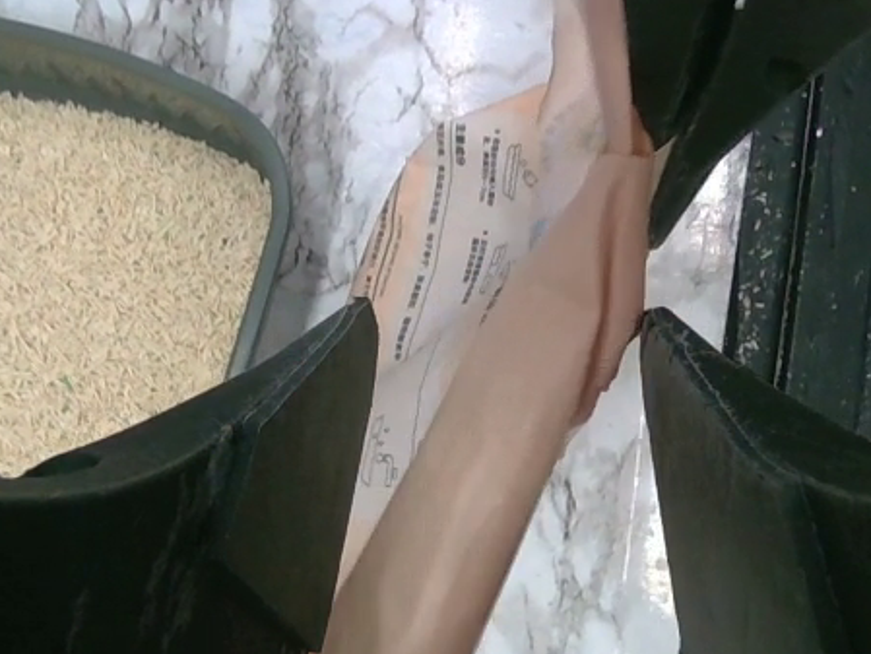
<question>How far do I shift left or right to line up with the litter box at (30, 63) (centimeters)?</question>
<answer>25.5 cm to the left</answer>
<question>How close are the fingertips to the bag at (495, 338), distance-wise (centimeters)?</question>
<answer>0.7 cm</answer>
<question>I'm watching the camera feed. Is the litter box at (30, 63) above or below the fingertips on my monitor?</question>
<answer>above</answer>
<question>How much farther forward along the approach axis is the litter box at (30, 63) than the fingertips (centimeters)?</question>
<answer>23.2 cm</answer>
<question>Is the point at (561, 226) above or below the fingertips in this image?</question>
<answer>above</answer>
